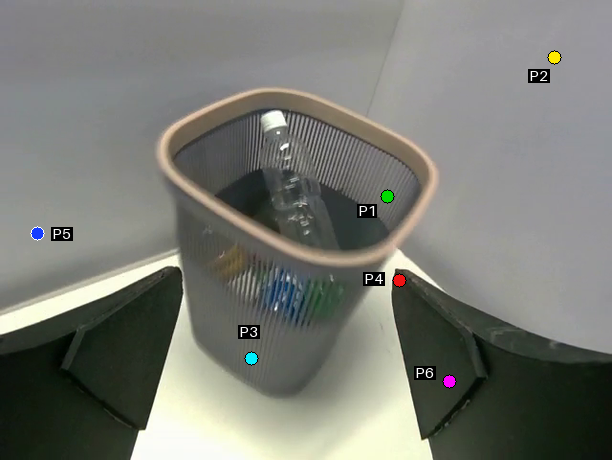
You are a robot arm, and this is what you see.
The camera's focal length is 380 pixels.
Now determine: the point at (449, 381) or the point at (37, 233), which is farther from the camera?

point at (37, 233)

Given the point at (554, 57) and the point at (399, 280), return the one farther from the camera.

point at (554, 57)

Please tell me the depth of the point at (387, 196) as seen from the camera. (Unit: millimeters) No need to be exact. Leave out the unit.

479

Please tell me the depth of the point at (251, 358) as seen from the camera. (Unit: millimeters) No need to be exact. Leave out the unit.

446

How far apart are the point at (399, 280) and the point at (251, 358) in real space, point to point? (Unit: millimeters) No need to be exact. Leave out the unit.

349

